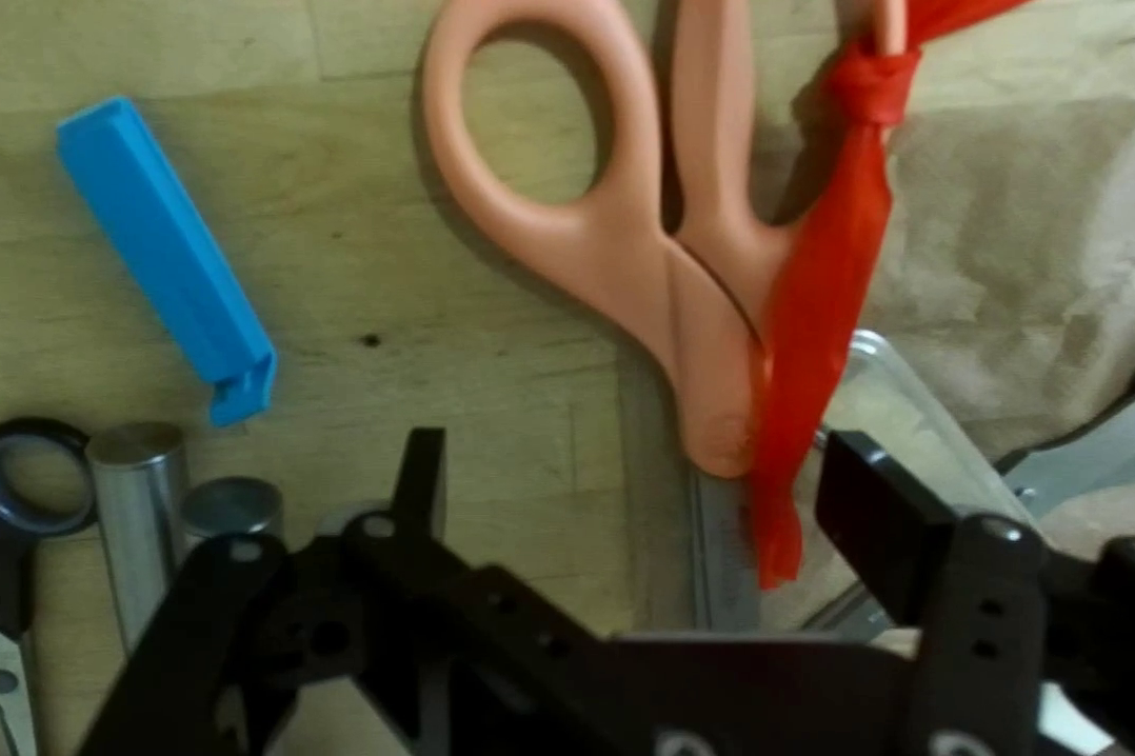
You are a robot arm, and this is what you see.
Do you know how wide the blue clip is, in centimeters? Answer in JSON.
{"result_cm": 1.7}

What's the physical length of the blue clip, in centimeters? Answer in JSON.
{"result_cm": 6.2}

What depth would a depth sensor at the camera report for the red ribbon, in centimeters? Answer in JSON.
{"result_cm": 14.3}

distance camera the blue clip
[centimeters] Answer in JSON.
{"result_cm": 14.2}

